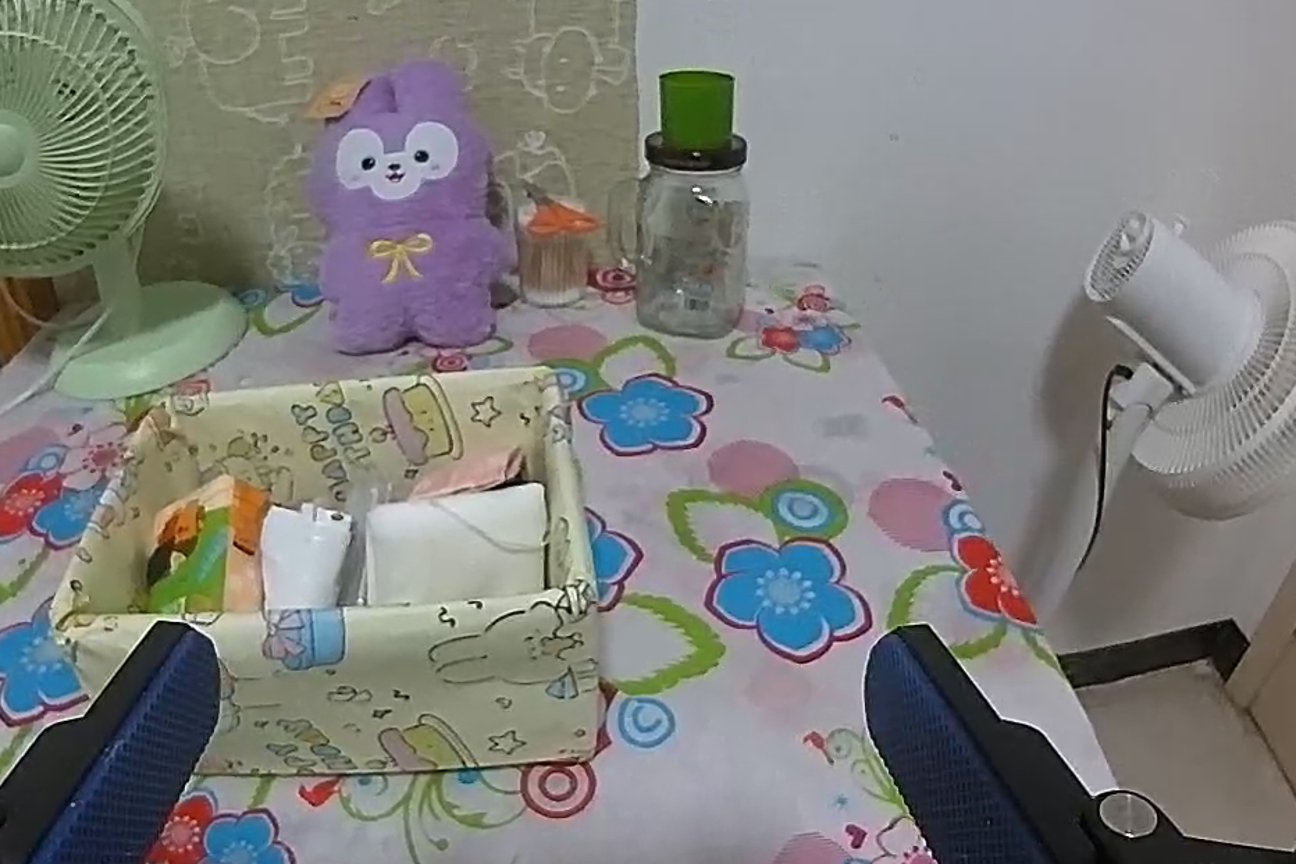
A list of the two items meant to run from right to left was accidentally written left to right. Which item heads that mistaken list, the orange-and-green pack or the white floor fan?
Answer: The orange-and-green pack.
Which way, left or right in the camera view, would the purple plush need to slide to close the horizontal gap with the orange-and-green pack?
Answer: Left.
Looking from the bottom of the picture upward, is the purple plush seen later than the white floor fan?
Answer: Yes.
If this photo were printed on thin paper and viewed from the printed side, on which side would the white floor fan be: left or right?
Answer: Right.
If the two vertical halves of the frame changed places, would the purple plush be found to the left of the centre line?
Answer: No.
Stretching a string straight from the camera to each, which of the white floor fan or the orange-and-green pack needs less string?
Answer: The orange-and-green pack.
